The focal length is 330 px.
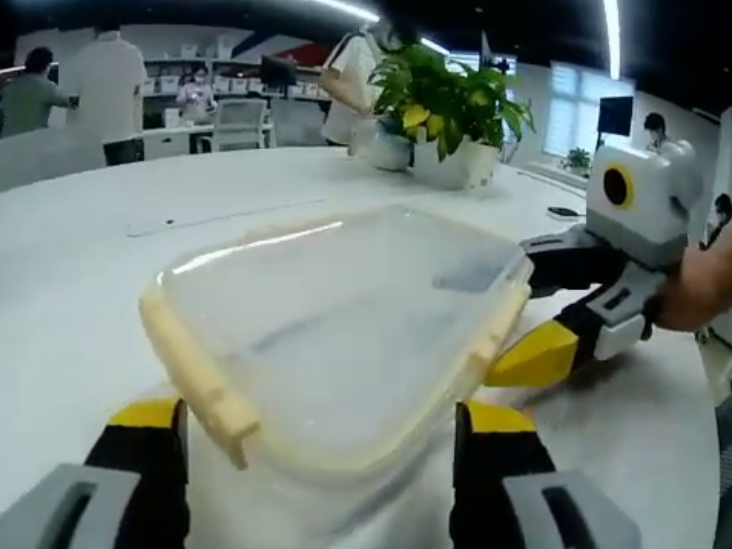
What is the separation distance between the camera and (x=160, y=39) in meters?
3.272

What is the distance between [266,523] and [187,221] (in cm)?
34.6

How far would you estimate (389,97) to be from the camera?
65.1 cm

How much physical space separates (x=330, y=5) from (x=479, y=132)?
466.3cm

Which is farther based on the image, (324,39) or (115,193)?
(324,39)

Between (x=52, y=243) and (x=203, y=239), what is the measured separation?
20.3 cm

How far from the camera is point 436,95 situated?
0.572m

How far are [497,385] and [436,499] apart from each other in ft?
0.186

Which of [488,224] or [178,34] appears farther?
[178,34]

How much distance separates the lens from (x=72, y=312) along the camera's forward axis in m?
0.163

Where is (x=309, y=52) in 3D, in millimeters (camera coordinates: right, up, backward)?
(-945, 4147, -4990)

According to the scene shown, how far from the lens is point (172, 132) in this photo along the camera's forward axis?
2.160m

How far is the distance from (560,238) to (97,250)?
1.384ft

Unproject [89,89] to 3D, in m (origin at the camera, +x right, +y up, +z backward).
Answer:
(-1.727, 1.173, -1.239)

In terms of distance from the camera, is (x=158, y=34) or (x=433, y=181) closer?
(x=433, y=181)

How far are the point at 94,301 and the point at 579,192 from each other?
159.8 centimetres

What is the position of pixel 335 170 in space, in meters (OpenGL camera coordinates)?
(-0.067, 0.234, -0.707)

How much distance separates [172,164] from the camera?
0.677 metres

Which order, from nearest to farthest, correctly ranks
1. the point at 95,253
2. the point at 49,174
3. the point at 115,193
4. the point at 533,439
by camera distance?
the point at 533,439 < the point at 95,253 < the point at 115,193 < the point at 49,174

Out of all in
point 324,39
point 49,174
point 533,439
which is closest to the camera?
point 533,439

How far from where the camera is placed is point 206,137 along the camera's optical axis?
2420mm

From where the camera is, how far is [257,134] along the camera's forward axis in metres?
2.600

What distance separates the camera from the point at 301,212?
413mm
